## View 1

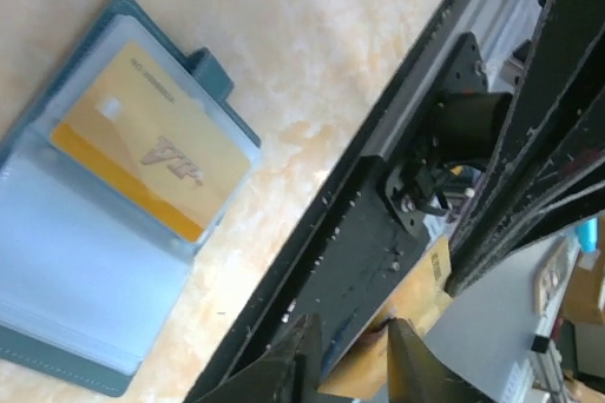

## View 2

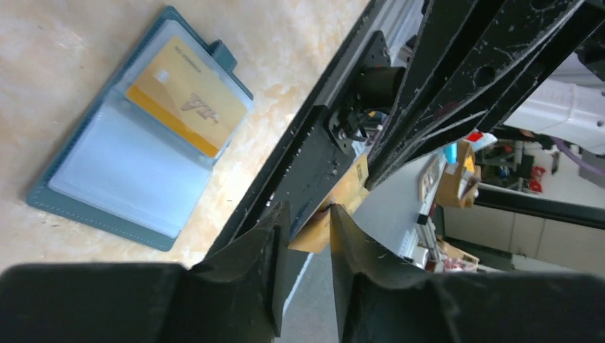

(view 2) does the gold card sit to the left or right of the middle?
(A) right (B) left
(B) left

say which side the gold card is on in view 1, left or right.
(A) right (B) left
(B) left

